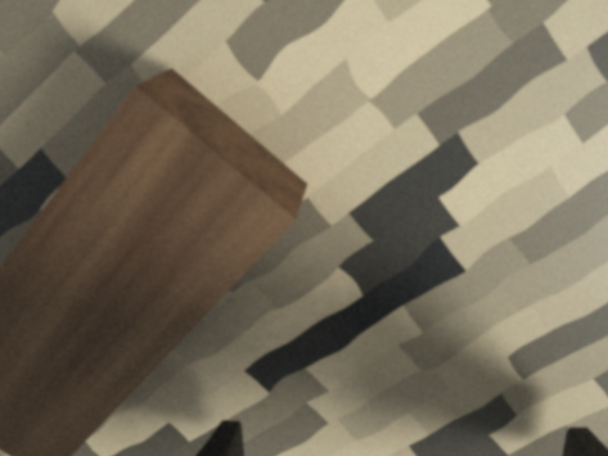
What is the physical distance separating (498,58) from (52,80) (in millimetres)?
95

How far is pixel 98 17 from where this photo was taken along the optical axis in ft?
0.43

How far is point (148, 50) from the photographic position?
0.433 ft

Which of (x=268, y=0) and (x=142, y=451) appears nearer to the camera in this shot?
(x=268, y=0)

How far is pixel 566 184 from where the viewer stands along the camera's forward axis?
0.434ft

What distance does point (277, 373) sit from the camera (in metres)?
0.16

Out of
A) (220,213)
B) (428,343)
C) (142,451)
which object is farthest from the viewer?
(142,451)

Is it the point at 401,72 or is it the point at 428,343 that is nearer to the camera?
the point at 401,72

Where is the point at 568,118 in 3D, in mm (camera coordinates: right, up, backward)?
(56, 23, -127)

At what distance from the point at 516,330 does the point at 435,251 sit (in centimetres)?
3.0

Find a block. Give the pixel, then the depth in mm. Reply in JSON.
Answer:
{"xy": [113, 271], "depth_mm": 129}

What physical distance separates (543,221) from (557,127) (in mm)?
22

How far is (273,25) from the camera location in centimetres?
12.7

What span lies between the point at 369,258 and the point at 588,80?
0.06 meters

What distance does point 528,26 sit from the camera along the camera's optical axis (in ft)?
0.40

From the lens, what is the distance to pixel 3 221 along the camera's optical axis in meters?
0.15

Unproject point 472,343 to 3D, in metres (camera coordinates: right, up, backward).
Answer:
(0.042, -0.029, -0.151)

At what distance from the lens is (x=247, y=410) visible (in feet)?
0.55
